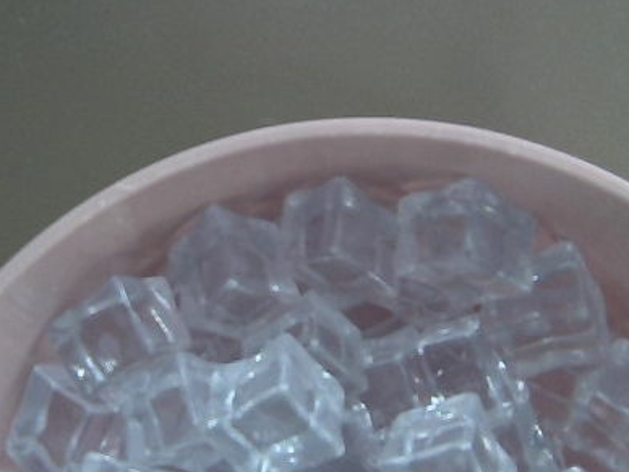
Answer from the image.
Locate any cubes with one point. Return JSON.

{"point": [338, 404]}

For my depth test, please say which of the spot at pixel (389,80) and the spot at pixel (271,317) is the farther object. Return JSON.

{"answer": "spot at pixel (389,80)"}

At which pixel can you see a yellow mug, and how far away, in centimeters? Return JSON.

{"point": null, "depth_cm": null}

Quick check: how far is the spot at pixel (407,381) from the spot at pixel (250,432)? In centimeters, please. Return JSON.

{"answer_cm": 4.0}

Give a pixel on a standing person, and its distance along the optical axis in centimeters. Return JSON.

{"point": null, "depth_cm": null}

